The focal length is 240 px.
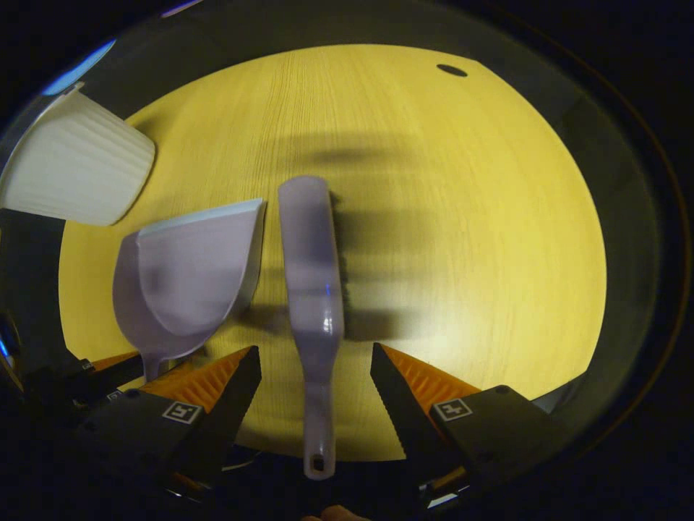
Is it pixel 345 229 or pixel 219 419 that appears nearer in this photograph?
pixel 219 419

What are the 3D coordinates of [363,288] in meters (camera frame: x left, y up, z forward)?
(-0.014, -0.025, 0.185)

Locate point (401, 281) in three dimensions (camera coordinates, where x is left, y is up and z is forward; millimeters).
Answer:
(-45, -19, 185)

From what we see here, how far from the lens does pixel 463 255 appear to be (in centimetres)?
18.6

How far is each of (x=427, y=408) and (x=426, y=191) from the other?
0.604 ft

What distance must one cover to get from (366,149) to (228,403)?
239 millimetres

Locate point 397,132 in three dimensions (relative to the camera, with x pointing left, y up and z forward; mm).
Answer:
(-56, 145, 198)

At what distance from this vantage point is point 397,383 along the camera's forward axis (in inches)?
3.91

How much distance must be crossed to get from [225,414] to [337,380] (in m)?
0.127

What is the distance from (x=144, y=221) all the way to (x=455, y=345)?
36.9 cm

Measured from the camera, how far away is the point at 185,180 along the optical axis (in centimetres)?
20.4

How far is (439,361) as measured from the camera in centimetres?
17.7

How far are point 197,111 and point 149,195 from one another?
0.516 ft

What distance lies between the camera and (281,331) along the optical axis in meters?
0.184

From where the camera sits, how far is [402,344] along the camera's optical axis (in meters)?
0.181

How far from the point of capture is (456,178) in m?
0.191

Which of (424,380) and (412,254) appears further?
(412,254)

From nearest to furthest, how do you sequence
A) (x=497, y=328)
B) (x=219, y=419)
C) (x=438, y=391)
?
(x=219, y=419)
(x=438, y=391)
(x=497, y=328)

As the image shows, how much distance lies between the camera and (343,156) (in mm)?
199

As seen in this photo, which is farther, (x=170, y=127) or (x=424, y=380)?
(x=170, y=127)

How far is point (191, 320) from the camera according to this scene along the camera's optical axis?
18.2 centimetres

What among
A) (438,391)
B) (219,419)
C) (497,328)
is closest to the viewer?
(219,419)
